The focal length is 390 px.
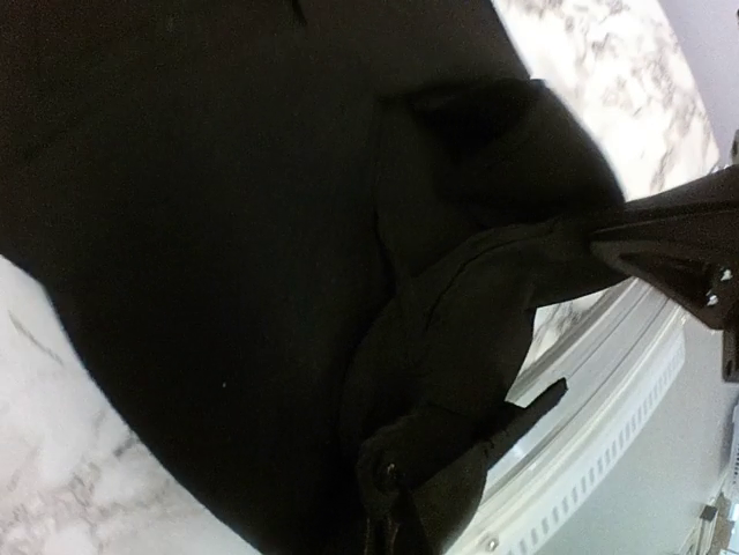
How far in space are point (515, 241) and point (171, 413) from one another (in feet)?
0.489

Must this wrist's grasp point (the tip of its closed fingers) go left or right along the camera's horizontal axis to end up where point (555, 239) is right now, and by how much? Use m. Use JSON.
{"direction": "right", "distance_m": 0.075}

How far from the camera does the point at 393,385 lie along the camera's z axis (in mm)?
145

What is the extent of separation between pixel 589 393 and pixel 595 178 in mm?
145

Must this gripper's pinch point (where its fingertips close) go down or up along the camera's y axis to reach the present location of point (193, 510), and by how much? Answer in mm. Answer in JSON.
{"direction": "down", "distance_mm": 34}

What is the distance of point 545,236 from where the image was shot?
0.503 ft

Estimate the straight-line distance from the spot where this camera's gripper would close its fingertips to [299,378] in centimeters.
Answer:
5.8

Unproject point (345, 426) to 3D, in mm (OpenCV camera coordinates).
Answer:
(-12, 55, 144)

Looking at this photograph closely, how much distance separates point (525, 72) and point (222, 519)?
275mm

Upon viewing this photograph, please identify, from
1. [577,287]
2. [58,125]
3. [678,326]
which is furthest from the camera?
[678,326]

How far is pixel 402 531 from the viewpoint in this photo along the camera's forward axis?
0.210ft

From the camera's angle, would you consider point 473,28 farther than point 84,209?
Yes

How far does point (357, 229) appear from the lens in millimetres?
151

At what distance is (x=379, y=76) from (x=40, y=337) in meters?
0.170

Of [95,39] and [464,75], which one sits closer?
[95,39]

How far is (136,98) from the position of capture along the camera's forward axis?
11.1 cm

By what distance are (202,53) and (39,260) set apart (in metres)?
0.095

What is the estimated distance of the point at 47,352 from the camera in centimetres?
10.2

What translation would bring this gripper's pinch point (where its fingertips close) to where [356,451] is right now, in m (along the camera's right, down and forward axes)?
(-0.009, 0.012, 0.050)

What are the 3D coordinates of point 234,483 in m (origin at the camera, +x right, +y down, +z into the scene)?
(-0.054, 0.075, 0.129)

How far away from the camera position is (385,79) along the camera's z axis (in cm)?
15.5

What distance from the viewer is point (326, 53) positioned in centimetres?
14.2

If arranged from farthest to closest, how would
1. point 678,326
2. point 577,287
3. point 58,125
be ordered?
point 678,326, point 577,287, point 58,125

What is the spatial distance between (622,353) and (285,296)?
0.239 m

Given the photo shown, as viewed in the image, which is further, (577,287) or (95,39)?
(577,287)

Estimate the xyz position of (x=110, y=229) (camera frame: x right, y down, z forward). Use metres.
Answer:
(-0.090, -0.019, 0.110)

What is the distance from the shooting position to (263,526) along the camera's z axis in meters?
0.133
